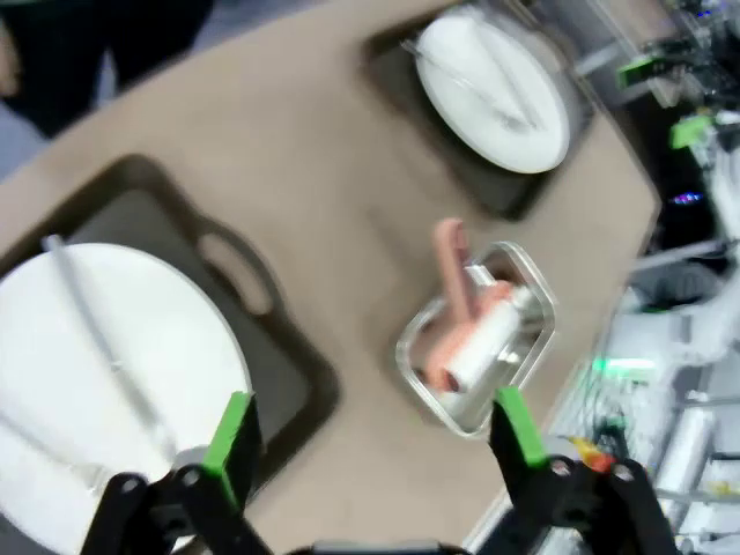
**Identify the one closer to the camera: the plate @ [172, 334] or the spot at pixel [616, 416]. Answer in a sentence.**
Of the plate @ [172, 334] and the spot at pixel [616, 416], the camera is closer to the plate @ [172, 334].

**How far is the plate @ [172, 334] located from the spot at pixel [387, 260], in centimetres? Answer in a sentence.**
The plate @ [172, 334] and the spot at pixel [387, 260] are 21.9 cm apart.

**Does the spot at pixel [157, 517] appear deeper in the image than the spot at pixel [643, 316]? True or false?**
false

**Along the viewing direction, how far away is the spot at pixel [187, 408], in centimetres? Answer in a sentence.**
From the viewpoint of this photo, the spot at pixel [187, 408] is 30.3 cm away.

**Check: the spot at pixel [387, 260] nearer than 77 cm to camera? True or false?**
true

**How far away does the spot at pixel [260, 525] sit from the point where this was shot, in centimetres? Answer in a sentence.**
The camera is separated from the spot at pixel [260, 525] by 32.0 cm.

